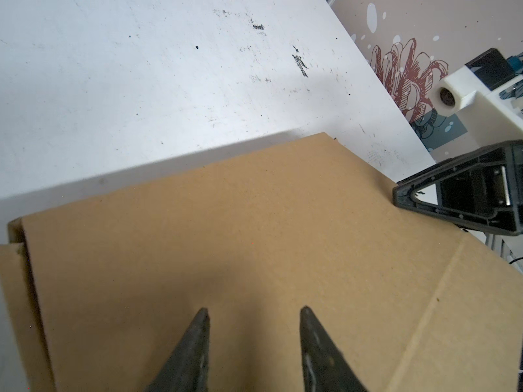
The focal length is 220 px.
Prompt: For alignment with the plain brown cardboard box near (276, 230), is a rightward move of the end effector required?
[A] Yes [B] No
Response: A

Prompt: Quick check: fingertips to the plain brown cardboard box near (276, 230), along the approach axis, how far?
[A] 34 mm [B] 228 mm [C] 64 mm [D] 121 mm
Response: C

